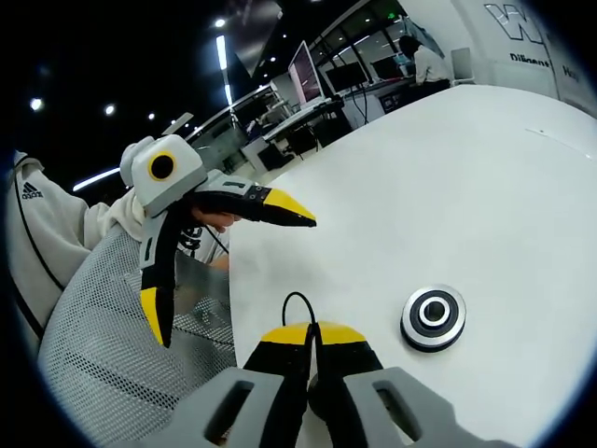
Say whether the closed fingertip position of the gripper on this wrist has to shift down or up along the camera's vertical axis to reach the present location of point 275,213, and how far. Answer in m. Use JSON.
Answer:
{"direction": "up", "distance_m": 0.075}

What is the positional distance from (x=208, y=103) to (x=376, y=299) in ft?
15.187

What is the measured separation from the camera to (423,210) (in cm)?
17.9

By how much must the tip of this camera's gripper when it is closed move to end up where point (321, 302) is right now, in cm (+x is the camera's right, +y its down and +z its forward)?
(0.9, 0.2, 3.8)

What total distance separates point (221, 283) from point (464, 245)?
0.305 meters

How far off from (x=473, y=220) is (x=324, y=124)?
2.387 meters

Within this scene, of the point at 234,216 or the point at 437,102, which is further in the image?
the point at 437,102

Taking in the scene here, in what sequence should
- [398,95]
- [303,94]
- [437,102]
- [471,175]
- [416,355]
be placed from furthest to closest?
[398,95], [303,94], [437,102], [471,175], [416,355]

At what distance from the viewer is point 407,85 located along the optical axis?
127.1cm

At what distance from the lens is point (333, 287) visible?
170mm

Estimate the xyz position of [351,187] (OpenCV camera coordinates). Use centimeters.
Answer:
(6.7, -6.3, 28.6)

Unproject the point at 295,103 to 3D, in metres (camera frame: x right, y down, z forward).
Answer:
(-0.222, -2.578, 3.450)

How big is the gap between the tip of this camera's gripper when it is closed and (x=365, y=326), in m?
0.040

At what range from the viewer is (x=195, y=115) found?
10.885 ft

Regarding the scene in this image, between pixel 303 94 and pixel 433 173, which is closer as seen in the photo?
pixel 433 173

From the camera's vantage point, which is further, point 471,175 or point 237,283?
point 237,283

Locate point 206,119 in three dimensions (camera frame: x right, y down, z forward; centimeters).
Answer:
(-224.6, -246.9, 355.7)

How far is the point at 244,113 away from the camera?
278.3 centimetres

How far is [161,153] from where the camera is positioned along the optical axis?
0.130 metres

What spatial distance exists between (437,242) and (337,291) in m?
0.098

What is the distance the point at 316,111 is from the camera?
0.565 metres

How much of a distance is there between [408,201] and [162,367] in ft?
1.010

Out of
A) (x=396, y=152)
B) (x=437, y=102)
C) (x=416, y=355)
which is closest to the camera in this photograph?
(x=416, y=355)

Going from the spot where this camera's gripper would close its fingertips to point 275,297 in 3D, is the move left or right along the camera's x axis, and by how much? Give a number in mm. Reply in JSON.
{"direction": "left", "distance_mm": 36}

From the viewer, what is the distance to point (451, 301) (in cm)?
8.9

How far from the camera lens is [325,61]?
2.798 metres

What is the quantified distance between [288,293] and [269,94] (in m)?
4.264
